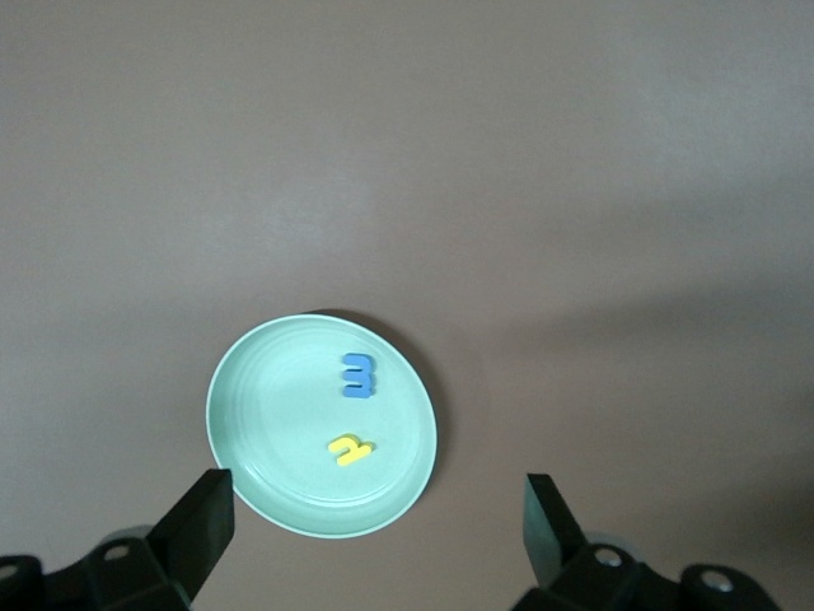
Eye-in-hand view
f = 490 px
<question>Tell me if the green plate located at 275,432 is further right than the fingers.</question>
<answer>No.</answer>
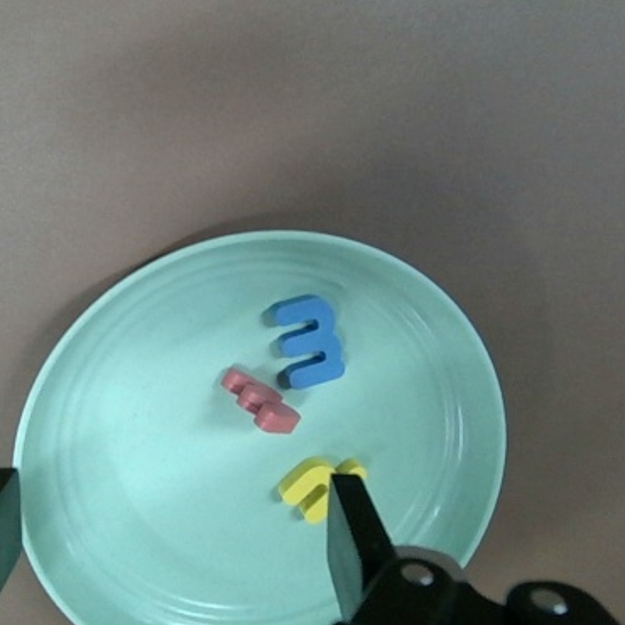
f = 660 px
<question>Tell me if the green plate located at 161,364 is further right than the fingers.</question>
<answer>No.</answer>
